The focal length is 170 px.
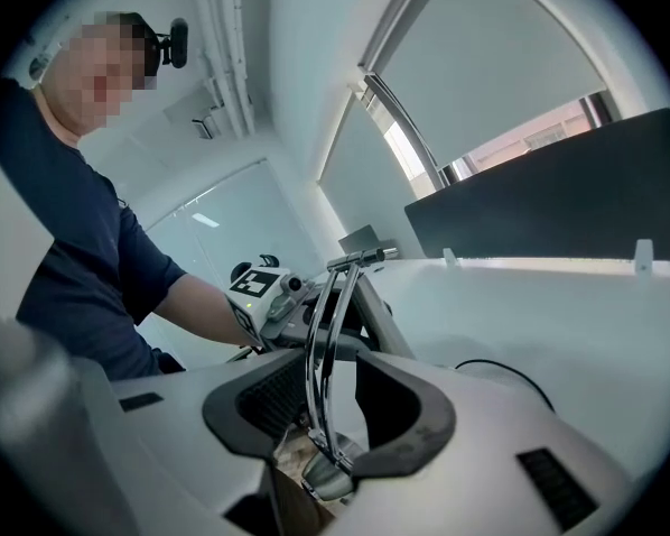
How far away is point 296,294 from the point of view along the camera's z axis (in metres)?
0.202

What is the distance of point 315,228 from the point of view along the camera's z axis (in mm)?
2053

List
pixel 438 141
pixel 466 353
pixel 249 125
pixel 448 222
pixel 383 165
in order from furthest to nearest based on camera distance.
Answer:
pixel 249 125 → pixel 383 165 → pixel 438 141 → pixel 448 222 → pixel 466 353

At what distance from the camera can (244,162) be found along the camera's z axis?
5.991ft

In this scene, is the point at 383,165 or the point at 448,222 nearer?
the point at 448,222

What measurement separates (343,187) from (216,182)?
163.7 cm

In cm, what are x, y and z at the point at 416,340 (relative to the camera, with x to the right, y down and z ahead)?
(17.8, 15.8, 33.2)

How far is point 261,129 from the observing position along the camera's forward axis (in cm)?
183.2

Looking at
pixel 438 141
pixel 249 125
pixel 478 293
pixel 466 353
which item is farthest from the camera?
pixel 249 125

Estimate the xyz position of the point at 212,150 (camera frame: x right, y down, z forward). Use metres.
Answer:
(-1.651, -1.588, 1.710)

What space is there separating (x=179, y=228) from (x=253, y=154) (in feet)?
4.439

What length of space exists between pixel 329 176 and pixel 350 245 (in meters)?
0.744

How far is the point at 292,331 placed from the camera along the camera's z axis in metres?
0.167

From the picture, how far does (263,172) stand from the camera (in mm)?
1889

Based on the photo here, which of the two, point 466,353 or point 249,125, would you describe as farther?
point 249,125

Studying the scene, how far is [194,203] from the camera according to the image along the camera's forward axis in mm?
1710

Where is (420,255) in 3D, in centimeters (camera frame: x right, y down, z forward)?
(53.8, -8.2, 99.4)

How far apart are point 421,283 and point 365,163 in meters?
0.887

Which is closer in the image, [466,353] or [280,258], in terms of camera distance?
[466,353]

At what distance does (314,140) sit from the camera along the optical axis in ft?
3.958

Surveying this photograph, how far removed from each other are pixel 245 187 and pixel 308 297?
87.72 inches

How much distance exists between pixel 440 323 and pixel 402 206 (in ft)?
2.602

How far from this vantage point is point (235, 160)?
179.9 centimetres
